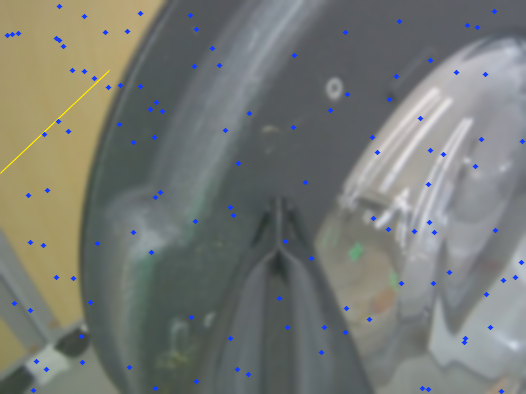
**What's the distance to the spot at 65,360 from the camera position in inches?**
approx. 28.3 inches

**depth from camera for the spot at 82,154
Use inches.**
approx. 23.4 inches

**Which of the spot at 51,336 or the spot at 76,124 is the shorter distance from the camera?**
the spot at 76,124

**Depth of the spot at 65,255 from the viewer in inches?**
approx. 25.6 inches

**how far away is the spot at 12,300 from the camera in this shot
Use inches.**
approx. 24.2 inches

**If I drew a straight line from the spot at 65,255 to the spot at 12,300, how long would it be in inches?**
approx. 5.7 inches

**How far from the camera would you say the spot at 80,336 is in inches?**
approx. 28.6 inches

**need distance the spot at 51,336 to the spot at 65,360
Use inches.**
approx. 3.2 inches

